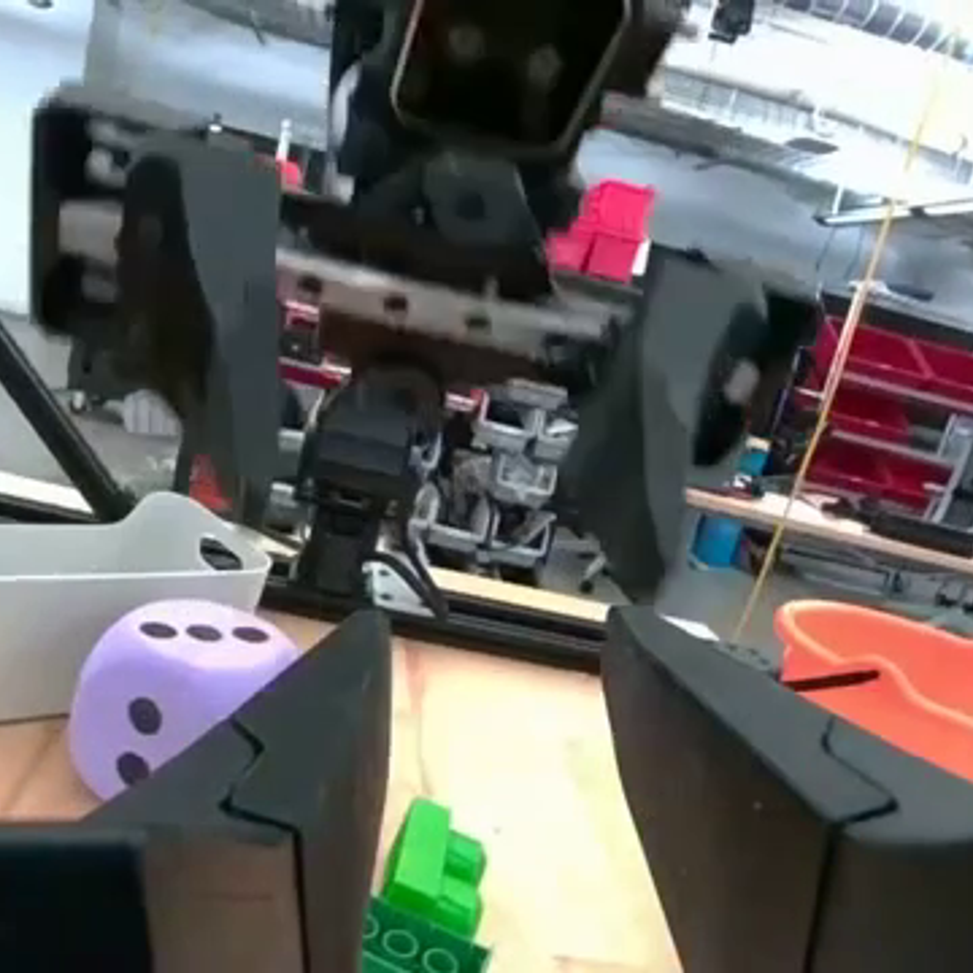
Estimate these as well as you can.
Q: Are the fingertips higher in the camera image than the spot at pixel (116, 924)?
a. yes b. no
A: a. yes
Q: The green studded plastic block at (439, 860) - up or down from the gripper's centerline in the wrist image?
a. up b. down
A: b. down
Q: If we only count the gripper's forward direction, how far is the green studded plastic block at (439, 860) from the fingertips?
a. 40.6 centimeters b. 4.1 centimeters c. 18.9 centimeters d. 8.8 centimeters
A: c. 18.9 centimeters
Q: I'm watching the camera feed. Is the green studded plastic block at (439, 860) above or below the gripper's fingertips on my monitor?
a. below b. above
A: a. below
